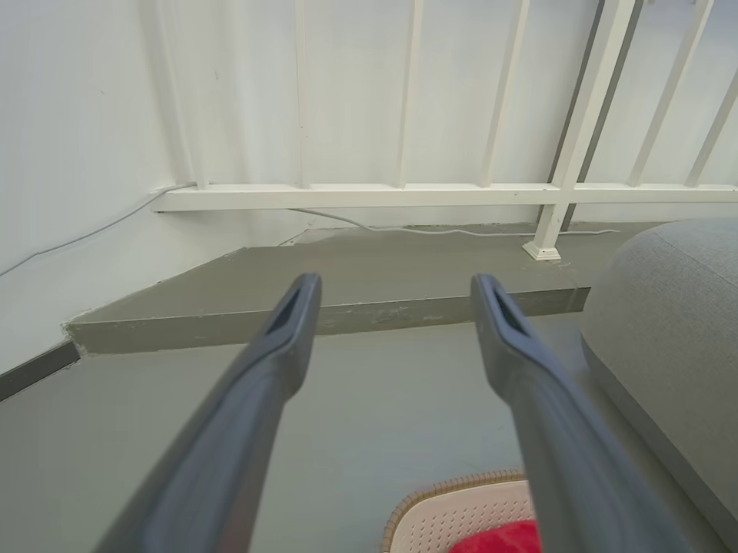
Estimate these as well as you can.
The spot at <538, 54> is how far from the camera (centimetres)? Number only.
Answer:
84.8
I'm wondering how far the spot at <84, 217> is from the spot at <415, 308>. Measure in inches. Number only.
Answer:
22.8
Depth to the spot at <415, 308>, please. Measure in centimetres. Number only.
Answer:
74.7
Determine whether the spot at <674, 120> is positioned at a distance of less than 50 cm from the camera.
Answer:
no
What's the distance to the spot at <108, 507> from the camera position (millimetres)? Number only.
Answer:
474
